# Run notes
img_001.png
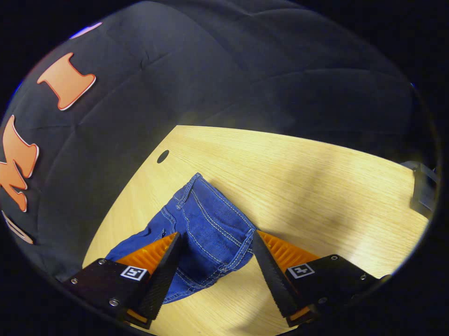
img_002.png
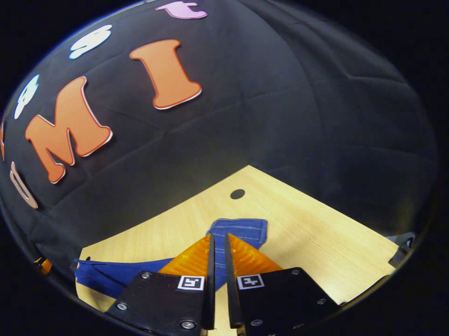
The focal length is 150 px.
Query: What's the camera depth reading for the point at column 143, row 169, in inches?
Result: About 15.8 inches.
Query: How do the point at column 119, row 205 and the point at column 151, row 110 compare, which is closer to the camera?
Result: The point at column 151, row 110.
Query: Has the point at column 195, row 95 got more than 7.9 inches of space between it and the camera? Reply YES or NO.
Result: YES.
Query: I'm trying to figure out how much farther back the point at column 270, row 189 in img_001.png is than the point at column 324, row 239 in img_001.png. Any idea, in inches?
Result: About 2.8 inches.
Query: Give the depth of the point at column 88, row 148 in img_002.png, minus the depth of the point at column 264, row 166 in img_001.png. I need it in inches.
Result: 2.9 inches.
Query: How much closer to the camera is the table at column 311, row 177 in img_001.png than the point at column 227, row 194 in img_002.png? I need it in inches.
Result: 10.3 inches.
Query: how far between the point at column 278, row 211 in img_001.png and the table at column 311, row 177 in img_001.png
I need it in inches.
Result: About 2.4 inches.
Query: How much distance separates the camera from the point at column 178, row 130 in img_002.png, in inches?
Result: About 15.6 inches.
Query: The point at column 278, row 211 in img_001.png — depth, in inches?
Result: About 6.3 inches.
